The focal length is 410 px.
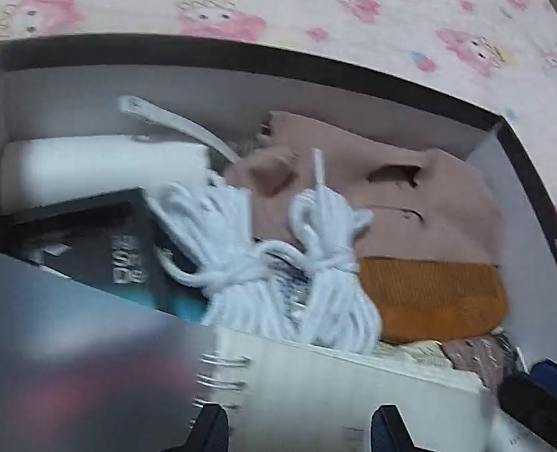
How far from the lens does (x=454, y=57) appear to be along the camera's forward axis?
0.406 m

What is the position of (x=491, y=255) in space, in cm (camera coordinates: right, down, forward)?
(14.2, 1.5, 24.9)

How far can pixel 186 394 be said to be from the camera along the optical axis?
0.124m

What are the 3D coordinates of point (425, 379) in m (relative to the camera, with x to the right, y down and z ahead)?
(0.062, 0.062, 0.155)

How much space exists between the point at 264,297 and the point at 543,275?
0.596 ft

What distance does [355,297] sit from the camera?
0.181 metres

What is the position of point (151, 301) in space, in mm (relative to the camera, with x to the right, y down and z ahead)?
(-48, 27, 149)

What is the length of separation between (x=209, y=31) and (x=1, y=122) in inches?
8.56

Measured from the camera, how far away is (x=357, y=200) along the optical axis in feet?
0.735

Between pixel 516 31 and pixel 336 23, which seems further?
pixel 516 31

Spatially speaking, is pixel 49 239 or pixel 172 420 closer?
pixel 172 420

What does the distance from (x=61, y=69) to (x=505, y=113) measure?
38.9 centimetres

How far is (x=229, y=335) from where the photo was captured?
13.6 cm

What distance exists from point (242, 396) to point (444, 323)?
129mm

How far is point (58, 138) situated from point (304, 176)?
120 millimetres

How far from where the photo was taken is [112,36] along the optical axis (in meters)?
0.149

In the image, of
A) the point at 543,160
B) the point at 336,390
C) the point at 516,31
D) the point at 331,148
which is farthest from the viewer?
the point at 516,31

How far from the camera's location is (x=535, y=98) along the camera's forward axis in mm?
385

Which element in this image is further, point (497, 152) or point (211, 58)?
point (497, 152)

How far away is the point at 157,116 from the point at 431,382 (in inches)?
6.59

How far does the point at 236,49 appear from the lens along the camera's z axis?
17.3 cm

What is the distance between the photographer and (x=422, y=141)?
0.251m

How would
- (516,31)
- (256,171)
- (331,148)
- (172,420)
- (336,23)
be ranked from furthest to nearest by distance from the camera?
1. (516,31)
2. (336,23)
3. (331,148)
4. (256,171)
5. (172,420)
